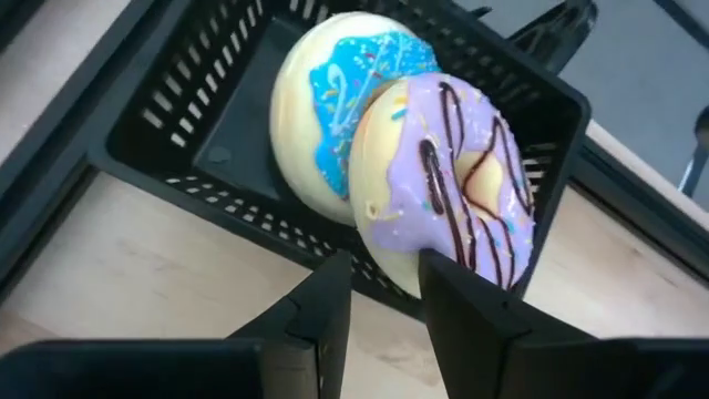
The estimated distance from the black basket at (221, 122) to the purple donut at (454, 183) is 11.1 centimetres.
The distance between the camera and the purple donut at (454, 183) comes out to 10.6 centimetres.
In the comparison between the black basket at (221, 122) and the blue donut at (332, 90), the closer to the camera is the blue donut.
As for the point at (534, 113) and the point at (105, 131), the farther away is the point at (534, 113).
